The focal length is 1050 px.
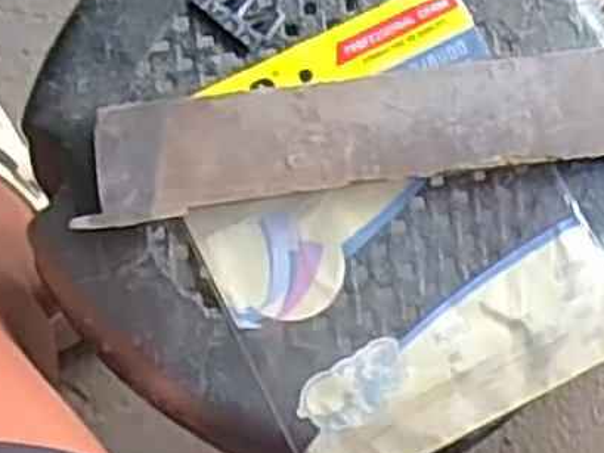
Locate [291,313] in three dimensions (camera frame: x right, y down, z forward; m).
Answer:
(-0.005, 0.043, 0.526)

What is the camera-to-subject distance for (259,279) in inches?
20.86

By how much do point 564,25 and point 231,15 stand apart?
0.177m

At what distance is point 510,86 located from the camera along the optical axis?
52.1 cm

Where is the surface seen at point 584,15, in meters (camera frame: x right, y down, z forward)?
(0.150, -0.113, 0.549)

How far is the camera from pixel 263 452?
0.521 m

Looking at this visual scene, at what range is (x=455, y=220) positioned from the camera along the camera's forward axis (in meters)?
0.533

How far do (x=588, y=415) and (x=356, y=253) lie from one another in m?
0.469

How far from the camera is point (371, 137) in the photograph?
0.520 meters

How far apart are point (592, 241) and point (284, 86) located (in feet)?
0.580

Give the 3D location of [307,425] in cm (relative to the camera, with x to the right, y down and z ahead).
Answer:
(0.3, 9.7, 51.2)

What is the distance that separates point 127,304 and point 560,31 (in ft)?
0.869

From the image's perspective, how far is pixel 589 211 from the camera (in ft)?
1.718

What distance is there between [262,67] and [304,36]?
0.094 ft

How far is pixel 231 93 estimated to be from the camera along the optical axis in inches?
21.34

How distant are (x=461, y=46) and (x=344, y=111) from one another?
0.250ft

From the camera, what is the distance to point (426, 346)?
514mm

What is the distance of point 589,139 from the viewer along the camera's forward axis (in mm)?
515
